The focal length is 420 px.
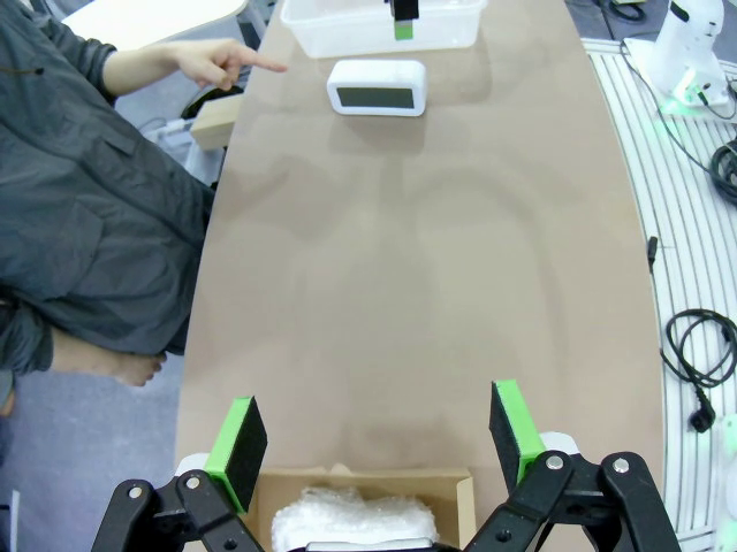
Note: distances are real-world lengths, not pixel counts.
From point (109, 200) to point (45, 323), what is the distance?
0.676 ft

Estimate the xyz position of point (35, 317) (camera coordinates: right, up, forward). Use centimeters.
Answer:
(-47.4, -5.0, 45.3)

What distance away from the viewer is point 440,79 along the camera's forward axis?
59.5 centimetres

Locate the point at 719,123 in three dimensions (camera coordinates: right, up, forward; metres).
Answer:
(0.752, 0.345, 0.633)

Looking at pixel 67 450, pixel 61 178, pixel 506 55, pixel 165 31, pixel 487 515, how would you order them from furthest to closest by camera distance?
pixel 67 450 > pixel 165 31 > pixel 506 55 > pixel 61 178 > pixel 487 515

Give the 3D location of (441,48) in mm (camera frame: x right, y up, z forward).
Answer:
(115, 389, 616)

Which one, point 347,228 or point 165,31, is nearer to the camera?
point 347,228

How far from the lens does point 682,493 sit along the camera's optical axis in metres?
0.451

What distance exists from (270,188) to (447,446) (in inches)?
16.39

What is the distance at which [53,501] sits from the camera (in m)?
1.431

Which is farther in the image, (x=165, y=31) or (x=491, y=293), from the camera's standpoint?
(x=165, y=31)

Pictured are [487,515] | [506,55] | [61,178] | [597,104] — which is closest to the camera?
[487,515]

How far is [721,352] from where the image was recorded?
505 millimetres

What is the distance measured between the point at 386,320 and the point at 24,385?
2.303 m

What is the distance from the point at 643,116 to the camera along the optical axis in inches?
26.29

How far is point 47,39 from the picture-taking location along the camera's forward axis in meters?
0.393

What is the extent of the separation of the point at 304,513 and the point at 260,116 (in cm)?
57.5

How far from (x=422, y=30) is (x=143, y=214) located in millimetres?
521

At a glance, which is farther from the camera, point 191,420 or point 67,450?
point 67,450

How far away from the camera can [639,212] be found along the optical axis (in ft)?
1.988

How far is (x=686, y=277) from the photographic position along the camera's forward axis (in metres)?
0.556

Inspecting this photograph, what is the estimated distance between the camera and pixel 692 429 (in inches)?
18.89

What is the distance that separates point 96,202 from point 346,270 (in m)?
0.366
